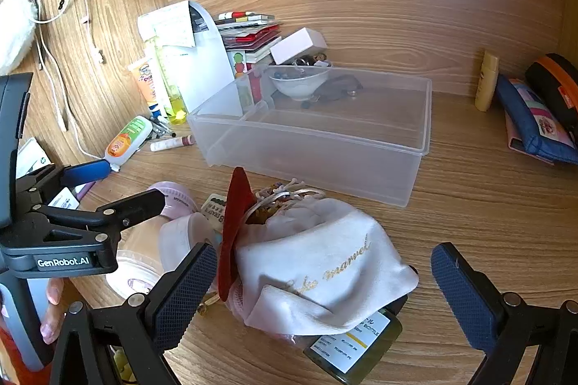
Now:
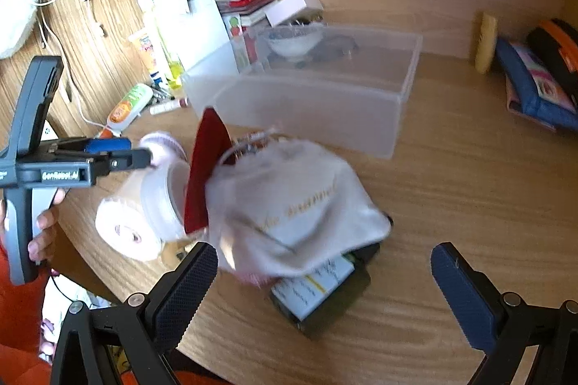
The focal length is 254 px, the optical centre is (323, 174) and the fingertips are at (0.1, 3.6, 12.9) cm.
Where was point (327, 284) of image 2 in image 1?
[367, 339]
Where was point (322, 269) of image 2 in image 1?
[361, 326]
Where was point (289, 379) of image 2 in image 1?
out of view
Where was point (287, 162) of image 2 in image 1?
[320, 223]
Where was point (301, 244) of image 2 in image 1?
[338, 303]
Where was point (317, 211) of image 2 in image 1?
[352, 271]
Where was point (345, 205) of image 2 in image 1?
[379, 264]
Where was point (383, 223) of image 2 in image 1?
[412, 277]
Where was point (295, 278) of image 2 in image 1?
[335, 335]
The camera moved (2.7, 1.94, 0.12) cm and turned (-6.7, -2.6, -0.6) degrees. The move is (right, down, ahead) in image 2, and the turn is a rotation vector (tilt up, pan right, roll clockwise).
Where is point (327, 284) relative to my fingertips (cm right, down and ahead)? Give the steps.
Same point in image 1: (367, 339)
Lens distortion: too large to triangulate
Depth ≈ 12.6 cm
Right of the camera ≈ 0.2 cm
Down from the camera ≈ 5.9 cm
Offset = (right, down, depth) - fingertips = (0.2, 5.9, 12.6) - (0.1, 3.6, 12.9) = (0.1, 2.3, -0.3) cm
Between the fingers? no
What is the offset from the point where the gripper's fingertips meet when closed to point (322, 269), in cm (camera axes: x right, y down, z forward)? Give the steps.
Same point in image 1: (361, 326)
Lens distortion: too large to triangulate
Depth ≈ 13.1 cm
Right of the camera ≈ 0.0 cm
Down from the camera ≈ 5.2 cm
Offset = (right, down, depth) - fingertips = (0.0, 5.2, 13.1) - (0.1, 3.6, 12.9) = (-0.1, 1.6, 0.2) cm
Between the fingers? maybe
